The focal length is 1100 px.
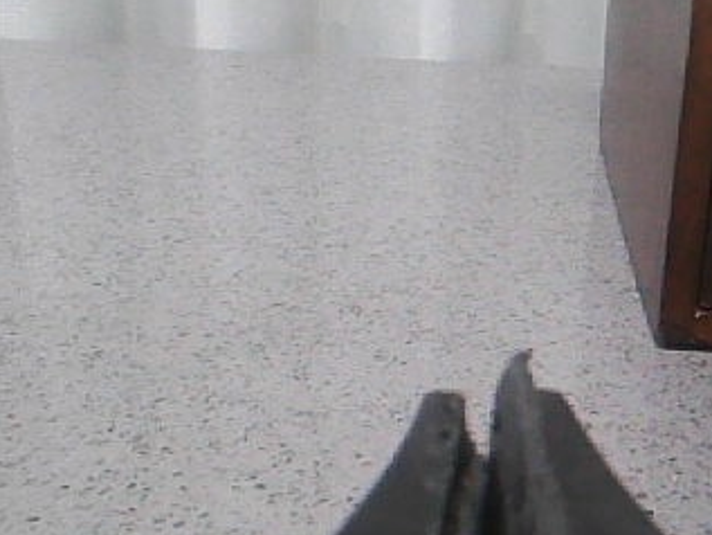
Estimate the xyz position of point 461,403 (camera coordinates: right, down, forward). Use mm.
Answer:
(12, 15, 123)

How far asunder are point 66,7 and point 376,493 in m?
0.758

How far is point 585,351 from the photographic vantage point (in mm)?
365

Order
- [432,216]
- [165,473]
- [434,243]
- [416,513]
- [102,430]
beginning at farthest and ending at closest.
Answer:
[432,216] → [434,243] → [102,430] → [165,473] → [416,513]

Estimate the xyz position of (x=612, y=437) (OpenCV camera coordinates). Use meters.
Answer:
(0.074, 0.049, 0.314)

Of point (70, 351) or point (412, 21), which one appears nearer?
point (70, 351)

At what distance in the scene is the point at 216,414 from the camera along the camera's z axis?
0.332m

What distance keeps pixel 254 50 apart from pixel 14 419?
1.654 feet

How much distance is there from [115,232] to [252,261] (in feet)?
0.221

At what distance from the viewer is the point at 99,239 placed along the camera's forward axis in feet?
1.523

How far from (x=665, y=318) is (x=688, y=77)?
82 millimetres

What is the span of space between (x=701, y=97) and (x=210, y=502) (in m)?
0.187

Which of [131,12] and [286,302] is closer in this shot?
[286,302]

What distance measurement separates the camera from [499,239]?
0.461 meters

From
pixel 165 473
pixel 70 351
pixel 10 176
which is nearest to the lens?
pixel 165 473

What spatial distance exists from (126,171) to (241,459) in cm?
26.6

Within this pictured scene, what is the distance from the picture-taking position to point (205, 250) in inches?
17.73

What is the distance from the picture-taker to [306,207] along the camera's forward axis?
0.497 meters

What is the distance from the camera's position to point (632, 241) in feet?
1.416

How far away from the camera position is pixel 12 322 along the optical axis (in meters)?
0.394

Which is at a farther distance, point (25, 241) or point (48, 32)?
point (48, 32)

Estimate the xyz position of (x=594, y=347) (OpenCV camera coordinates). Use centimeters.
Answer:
(8.0, 2.7, 36.6)

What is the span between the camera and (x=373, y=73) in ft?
2.449
